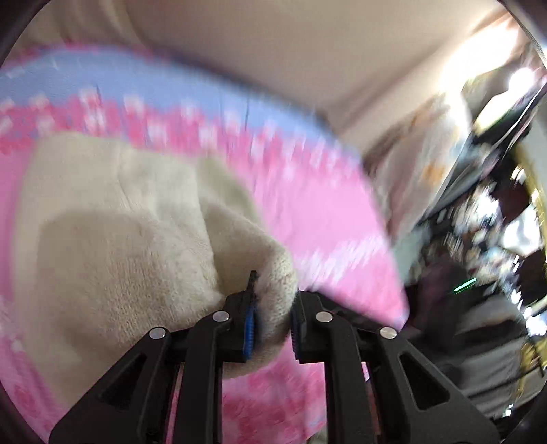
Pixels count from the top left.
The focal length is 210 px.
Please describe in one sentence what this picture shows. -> A black gripper is positioned over a rumpled beige piece of cloth on a pink and blue patterned covering, with blurry clutter on the right.
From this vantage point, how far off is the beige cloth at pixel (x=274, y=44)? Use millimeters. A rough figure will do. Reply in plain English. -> Close to 309 mm.
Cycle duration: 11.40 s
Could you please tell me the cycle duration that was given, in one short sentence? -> The cycle duration is 11.40 s.
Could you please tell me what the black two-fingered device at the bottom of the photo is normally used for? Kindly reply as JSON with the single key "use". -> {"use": "gripping and picking up objects"}
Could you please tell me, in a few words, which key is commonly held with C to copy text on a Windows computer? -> The Ctrl key
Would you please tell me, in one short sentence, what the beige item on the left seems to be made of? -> It seems to be made of soft fabric.
